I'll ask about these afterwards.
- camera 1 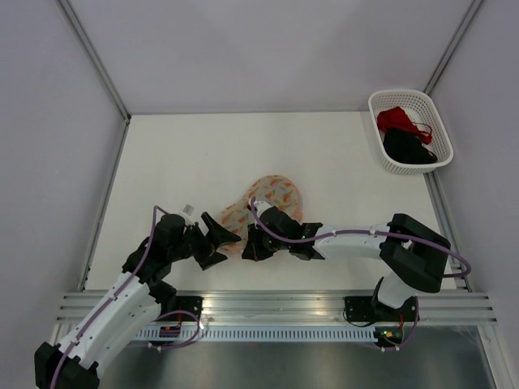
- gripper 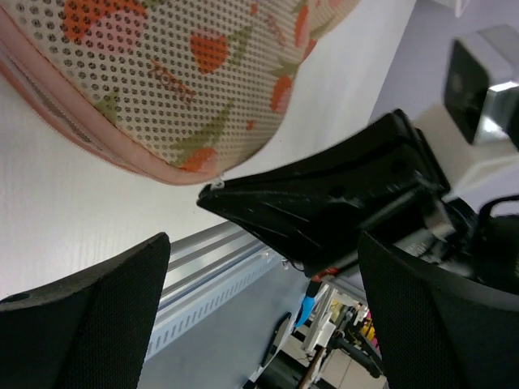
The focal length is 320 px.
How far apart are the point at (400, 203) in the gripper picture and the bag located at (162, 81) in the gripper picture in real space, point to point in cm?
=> They're about 12 centimetres apart.
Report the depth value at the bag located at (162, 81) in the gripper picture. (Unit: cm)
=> 12 centimetres from the camera.
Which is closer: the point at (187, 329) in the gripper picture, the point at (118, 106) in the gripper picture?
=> That would be the point at (118, 106) in the gripper picture.
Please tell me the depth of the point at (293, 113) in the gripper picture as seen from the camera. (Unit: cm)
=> The camera is 37 centimetres from the point at (293, 113) in the gripper picture.
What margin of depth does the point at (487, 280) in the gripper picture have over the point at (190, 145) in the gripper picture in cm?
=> The point at (487, 280) in the gripper picture is farther by 4 centimetres.
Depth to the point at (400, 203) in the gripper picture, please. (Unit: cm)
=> 16 centimetres, roughly.
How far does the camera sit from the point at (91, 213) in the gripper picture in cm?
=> It's roughly 19 centimetres from the lens.
